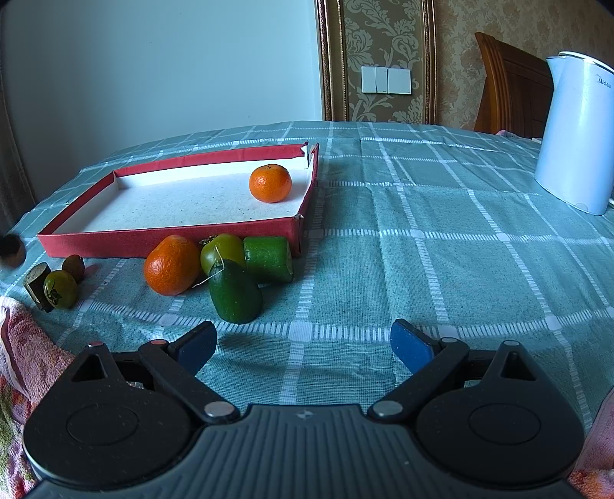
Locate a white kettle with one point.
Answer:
(576, 131)

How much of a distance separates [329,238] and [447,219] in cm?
12.2

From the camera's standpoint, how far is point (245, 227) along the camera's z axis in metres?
0.21

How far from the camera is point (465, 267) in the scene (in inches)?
7.82

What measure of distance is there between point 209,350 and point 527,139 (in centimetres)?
95.0

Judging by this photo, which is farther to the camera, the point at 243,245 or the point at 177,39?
the point at 177,39

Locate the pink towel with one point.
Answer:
(27, 346)

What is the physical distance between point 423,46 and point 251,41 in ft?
1.84

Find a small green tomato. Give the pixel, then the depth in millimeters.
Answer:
(60, 288), 174 millimeters

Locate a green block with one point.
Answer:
(269, 257)

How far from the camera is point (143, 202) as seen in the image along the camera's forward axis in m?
0.33

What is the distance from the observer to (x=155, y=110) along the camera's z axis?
783 mm

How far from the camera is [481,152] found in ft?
1.43

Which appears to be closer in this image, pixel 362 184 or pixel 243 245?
pixel 243 245

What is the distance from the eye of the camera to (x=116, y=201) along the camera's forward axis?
0.35 metres

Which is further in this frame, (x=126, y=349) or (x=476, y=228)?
(x=476, y=228)

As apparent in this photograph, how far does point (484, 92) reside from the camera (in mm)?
810

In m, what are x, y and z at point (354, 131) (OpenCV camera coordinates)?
(0.103, -0.256, 0.547)

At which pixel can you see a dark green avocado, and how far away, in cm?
(235, 292), 16.4 cm

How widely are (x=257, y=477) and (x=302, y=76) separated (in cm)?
98.5

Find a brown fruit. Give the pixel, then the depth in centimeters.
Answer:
(74,266), 20.8 centimeters

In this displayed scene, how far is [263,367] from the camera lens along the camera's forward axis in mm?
147

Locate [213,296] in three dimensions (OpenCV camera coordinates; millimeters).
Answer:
(-55, 25, 165)
